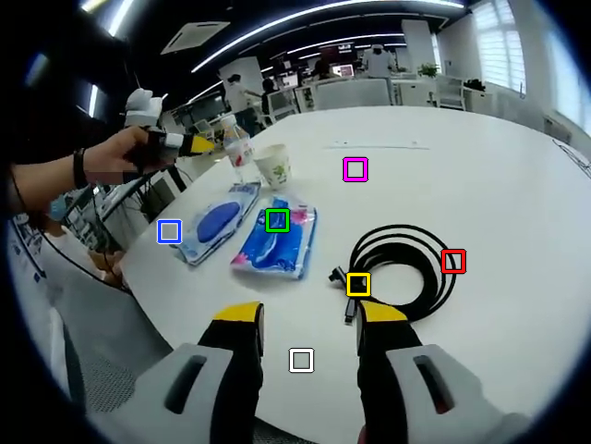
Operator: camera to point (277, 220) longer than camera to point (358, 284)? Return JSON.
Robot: {"estimate": true}
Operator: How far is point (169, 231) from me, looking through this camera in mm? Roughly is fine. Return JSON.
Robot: {"estimate_mm": 408}
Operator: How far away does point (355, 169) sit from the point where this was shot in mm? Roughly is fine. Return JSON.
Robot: {"estimate_mm": 393}
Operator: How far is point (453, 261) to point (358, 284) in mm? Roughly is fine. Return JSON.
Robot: {"estimate_mm": 105}
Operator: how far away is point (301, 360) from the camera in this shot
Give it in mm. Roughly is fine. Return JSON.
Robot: {"estimate_mm": 152}
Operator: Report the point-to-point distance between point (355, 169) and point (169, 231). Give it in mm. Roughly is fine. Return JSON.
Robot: {"estimate_mm": 470}
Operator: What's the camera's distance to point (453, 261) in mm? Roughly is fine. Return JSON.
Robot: {"estimate_mm": 151}
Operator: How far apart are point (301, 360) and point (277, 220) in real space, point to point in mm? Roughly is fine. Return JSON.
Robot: {"estimate_mm": 190}
